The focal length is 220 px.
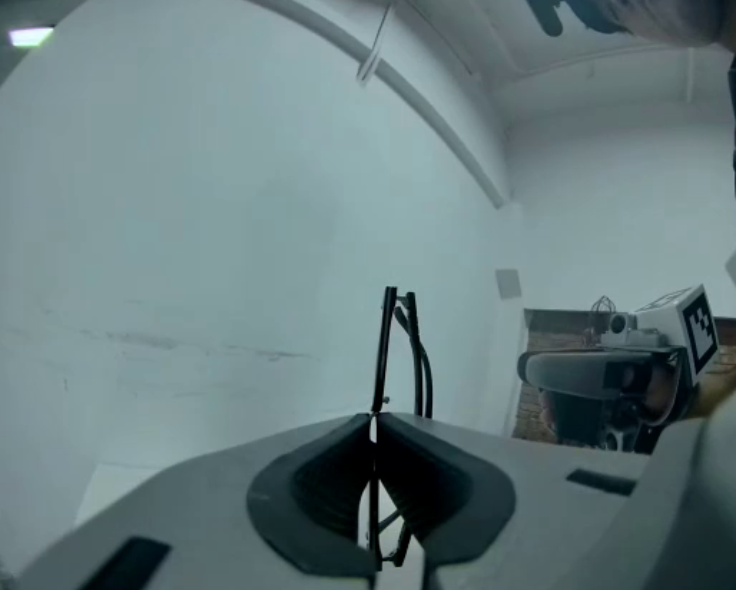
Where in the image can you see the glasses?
(384, 351)

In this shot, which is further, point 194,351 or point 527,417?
point 527,417

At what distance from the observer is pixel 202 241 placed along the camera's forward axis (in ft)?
1.22

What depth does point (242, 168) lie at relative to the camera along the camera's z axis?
1.355 feet

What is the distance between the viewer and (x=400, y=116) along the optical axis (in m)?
0.74

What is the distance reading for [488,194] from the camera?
1.29m

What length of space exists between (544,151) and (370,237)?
1.93 metres

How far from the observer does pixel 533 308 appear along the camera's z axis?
1.23m

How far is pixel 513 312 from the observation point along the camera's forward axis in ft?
4.30

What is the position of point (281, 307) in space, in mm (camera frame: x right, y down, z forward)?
(-201, 27, 480)

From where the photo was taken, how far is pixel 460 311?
3.288 ft

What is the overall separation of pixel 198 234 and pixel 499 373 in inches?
65.18

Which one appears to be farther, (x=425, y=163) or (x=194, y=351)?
(x=425, y=163)

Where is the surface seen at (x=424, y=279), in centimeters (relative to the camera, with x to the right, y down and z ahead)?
(21.7, -5.9, 81.6)

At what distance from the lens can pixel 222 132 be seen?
1.226 feet

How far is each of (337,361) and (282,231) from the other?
0.36 m

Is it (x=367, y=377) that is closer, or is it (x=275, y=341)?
(x=275, y=341)

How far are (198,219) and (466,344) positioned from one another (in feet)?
3.85
